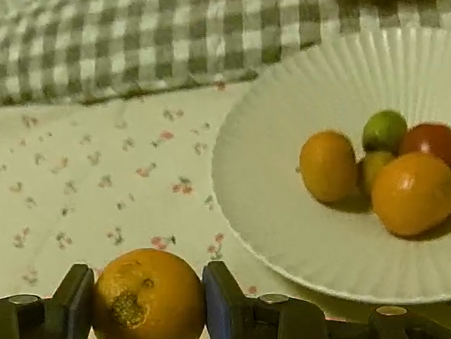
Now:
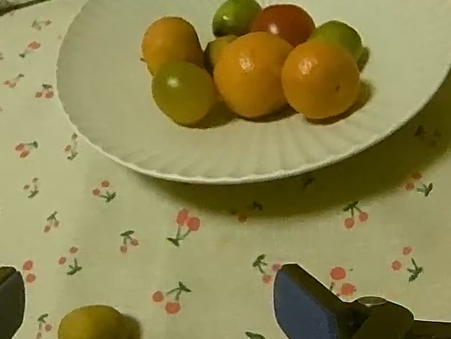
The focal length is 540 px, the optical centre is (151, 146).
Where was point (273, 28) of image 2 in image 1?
[424, 147]
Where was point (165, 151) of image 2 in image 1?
[328, 266]
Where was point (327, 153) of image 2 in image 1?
out of view
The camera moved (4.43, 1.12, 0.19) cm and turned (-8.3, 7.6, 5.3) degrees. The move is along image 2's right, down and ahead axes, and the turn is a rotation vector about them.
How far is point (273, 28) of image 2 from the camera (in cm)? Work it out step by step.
Match in image 1: (424, 147)
Lens distortion: too large to triangulate
Depth by eye ≈ 26.7 cm
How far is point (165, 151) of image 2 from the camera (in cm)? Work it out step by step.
Match in image 1: (328, 266)
Lens distortion: too large to triangulate
Depth by eye ≈ 23.8 cm
